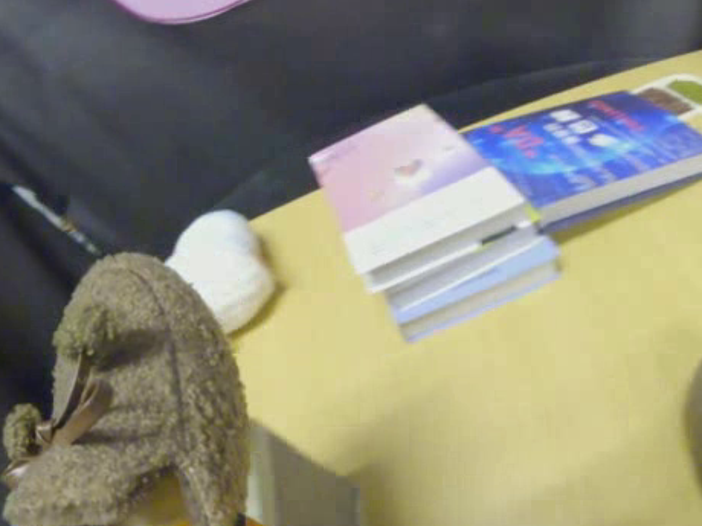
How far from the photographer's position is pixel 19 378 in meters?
0.575

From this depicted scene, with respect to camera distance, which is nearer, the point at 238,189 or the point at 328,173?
the point at 328,173

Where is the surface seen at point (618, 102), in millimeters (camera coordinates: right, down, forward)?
(358, -246, 549)

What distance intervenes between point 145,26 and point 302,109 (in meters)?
0.281

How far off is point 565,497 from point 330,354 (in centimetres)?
27.6

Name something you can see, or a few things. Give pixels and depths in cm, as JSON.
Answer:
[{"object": "yellow bench", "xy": [551, 456], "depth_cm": 32.9}, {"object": "storage box", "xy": [315, 500], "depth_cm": 27.2}]

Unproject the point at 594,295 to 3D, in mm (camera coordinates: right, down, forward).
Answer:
(226, 24, 422)

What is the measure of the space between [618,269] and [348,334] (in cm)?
28.2

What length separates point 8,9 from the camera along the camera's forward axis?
525mm

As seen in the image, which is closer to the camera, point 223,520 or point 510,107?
point 223,520

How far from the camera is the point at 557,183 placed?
1.471ft

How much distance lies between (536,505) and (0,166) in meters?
0.886

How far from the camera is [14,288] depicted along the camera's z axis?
62.9cm

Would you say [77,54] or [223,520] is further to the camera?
[77,54]

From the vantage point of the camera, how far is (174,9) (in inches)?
23.85

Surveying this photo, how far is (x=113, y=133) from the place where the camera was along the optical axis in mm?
717

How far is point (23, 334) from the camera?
61.9 centimetres

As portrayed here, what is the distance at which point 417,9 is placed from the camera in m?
0.662
